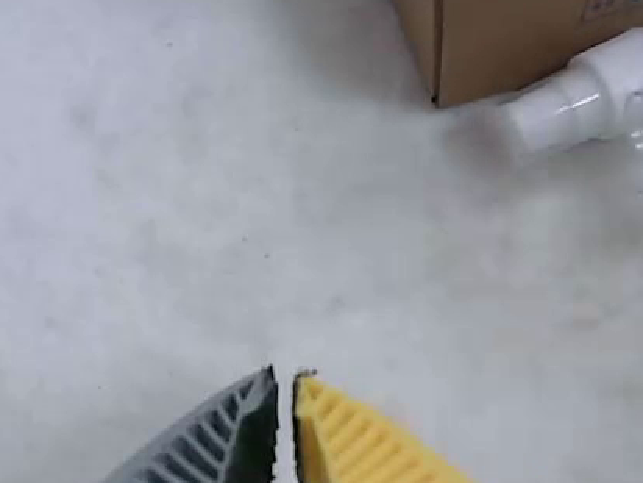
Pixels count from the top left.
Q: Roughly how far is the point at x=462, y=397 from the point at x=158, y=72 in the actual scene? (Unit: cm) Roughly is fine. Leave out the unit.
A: 13
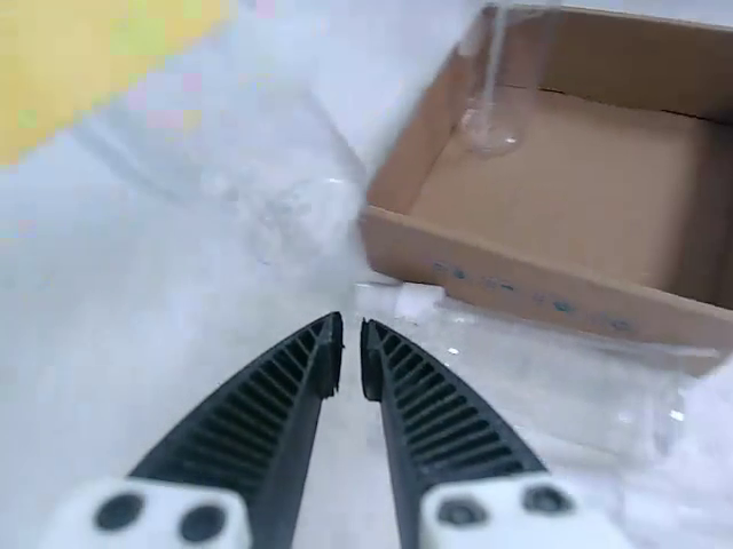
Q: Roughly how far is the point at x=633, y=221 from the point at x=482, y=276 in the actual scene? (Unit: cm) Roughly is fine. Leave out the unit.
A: 11
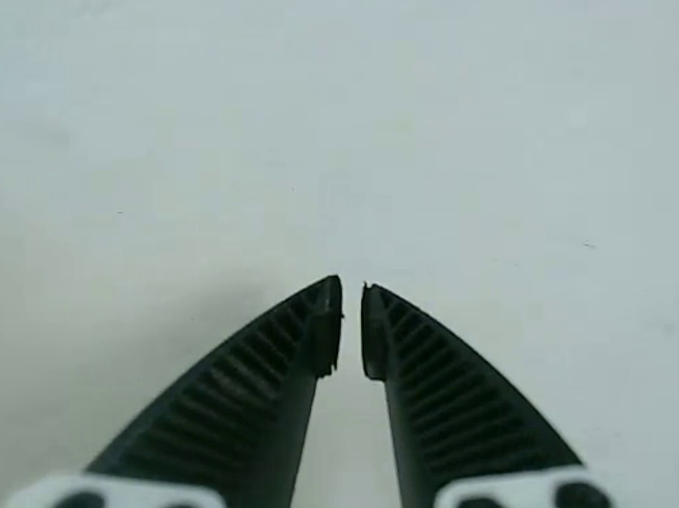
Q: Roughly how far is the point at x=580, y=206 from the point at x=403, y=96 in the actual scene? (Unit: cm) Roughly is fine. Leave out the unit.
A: 7
